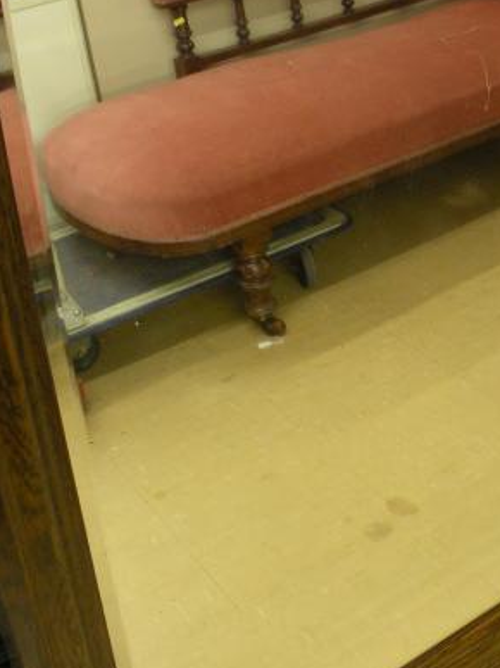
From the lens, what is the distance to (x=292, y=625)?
1.25 m

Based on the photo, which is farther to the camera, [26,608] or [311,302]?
[311,302]

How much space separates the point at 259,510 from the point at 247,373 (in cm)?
21

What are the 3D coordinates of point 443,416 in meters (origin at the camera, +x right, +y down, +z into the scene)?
(0.26, 0.11, 1.34)

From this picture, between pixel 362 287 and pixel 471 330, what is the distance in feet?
0.70

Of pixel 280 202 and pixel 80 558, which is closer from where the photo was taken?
pixel 80 558

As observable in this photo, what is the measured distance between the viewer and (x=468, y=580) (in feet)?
4.27

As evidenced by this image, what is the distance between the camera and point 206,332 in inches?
40.9

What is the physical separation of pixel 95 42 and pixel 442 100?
417 mm

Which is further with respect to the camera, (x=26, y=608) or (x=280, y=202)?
(x=280, y=202)

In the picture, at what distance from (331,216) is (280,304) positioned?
0.11 meters

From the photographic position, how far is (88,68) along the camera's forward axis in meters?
0.80

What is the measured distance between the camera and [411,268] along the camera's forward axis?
3.81 ft

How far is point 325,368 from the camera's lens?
3.88 feet

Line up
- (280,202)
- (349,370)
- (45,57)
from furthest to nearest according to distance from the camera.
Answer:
(349,370) > (280,202) > (45,57)

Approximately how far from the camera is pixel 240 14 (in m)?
0.88

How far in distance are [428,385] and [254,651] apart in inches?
15.4

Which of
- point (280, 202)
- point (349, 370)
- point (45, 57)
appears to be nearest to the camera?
point (45, 57)

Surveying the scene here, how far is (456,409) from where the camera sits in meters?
1.34

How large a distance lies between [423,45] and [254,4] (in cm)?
23

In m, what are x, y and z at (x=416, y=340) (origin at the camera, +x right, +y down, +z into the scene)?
(0.21, 0.01, 1.25)

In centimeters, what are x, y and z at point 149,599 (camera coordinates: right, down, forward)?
(-11, 29, 113)

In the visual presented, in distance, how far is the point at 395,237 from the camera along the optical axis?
1.13 m
